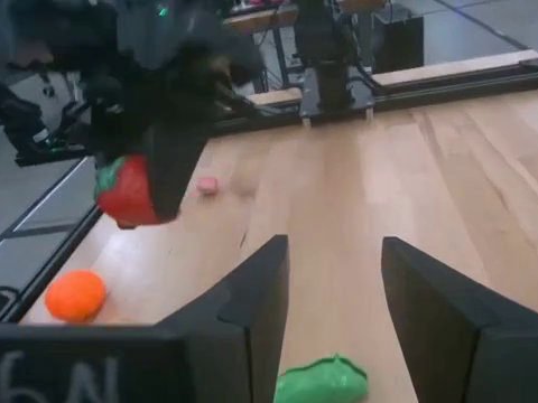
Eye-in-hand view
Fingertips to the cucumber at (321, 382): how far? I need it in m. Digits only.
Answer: 0.172
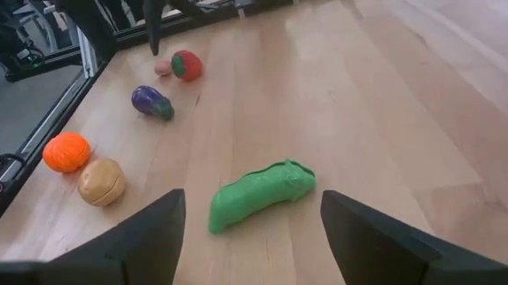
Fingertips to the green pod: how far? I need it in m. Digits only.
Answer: 0.116
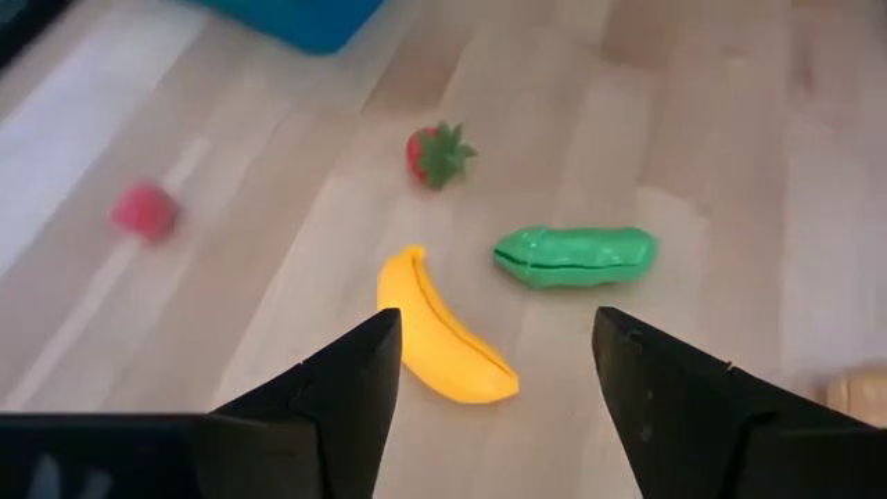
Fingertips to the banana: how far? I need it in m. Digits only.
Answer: 0.102
